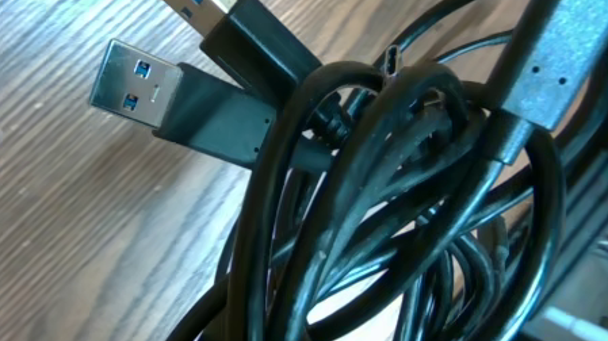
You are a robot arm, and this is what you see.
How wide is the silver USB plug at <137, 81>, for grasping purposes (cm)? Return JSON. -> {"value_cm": 1.2}
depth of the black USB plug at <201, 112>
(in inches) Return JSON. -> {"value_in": 3.2}
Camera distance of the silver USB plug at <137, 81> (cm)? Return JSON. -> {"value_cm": 7.5}
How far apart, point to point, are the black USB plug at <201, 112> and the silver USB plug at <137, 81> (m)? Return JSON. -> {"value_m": 0.012}
